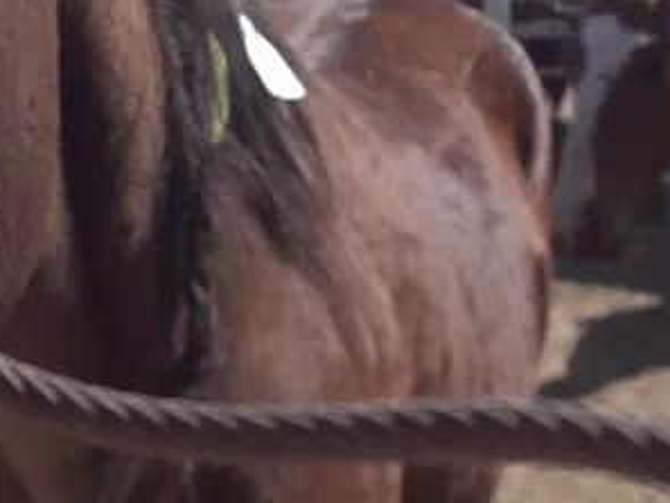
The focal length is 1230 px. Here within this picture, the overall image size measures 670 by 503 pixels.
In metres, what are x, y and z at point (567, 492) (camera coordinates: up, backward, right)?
(-0.94, -4.92, 0.91)

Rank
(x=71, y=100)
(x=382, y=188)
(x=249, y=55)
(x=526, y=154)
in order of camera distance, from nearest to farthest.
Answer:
(x=71, y=100) < (x=249, y=55) < (x=382, y=188) < (x=526, y=154)

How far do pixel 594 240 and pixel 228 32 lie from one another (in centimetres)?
378

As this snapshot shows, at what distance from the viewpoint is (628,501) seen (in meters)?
4.87

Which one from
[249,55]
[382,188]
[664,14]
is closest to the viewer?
[249,55]

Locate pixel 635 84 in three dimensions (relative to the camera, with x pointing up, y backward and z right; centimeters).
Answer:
(71, -517, 127)

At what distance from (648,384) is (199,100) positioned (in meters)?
5.04

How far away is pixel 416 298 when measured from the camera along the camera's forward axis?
2.35 metres

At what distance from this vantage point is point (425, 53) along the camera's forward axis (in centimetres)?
353

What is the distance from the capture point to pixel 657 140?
529 centimetres

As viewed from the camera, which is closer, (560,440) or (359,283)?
(560,440)

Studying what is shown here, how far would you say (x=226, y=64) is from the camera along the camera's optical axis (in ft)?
5.72

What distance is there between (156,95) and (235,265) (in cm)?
28

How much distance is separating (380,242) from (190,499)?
0.71 metres

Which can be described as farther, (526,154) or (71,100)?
(526,154)

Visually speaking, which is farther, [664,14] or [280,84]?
[664,14]

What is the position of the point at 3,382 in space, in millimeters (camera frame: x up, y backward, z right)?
(-78, -748, -200)

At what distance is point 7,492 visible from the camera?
182cm

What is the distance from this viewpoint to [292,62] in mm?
2166

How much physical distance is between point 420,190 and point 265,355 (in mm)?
937

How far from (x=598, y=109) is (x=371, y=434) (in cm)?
476

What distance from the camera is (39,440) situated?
5.39 feet

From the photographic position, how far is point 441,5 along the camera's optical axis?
401 cm
